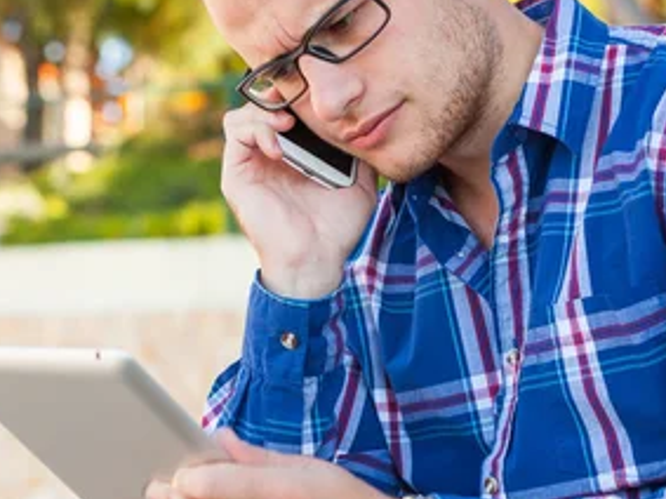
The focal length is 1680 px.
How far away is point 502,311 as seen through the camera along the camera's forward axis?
176 cm

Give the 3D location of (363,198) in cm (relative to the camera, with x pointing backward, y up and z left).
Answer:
(-208, 6, -4)

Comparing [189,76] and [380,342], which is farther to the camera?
[189,76]

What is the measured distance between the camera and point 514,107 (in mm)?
1818

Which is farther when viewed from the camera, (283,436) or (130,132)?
(130,132)

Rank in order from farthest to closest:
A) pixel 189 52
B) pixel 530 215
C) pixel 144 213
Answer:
pixel 189 52, pixel 144 213, pixel 530 215

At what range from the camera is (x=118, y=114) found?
12.7 meters

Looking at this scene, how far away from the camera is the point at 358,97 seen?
1874mm

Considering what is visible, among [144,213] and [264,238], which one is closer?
[264,238]

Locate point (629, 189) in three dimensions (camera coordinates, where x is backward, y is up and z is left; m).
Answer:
(-1.64, 0.06, -0.29)

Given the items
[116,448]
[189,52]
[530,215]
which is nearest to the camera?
[116,448]

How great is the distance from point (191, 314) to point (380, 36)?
838cm

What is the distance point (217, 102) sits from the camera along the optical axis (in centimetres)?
1204

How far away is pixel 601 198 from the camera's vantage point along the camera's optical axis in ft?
5.48

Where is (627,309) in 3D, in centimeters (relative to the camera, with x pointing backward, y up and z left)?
(-161, -6, -28)

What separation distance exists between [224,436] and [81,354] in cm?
14

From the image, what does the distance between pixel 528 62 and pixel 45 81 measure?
18.2 metres

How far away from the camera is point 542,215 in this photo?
1714mm

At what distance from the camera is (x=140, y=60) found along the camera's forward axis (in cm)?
1848

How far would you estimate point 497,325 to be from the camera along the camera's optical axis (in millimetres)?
1812

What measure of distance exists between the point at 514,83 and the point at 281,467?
0.73 m

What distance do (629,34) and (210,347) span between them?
8358mm

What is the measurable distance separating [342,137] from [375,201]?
0.68ft
